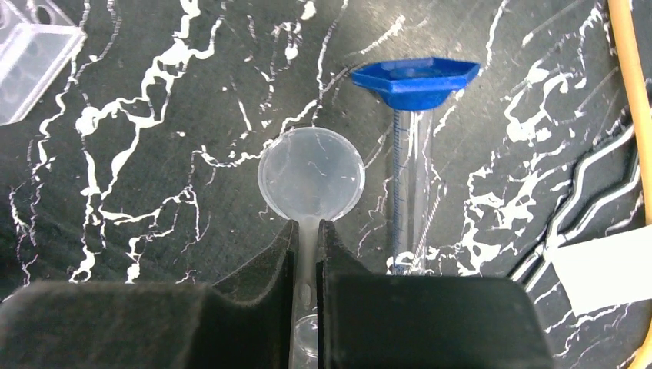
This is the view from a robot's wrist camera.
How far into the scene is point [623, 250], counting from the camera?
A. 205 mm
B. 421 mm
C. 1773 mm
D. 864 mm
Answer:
A. 205 mm
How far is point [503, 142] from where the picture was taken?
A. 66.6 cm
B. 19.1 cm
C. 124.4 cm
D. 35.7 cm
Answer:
B. 19.1 cm
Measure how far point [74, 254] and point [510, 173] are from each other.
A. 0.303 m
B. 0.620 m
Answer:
A. 0.303 m
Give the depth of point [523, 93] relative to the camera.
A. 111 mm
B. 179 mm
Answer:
B. 179 mm
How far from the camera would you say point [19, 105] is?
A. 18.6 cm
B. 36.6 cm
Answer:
A. 18.6 cm
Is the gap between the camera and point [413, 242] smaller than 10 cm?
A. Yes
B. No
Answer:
B. No
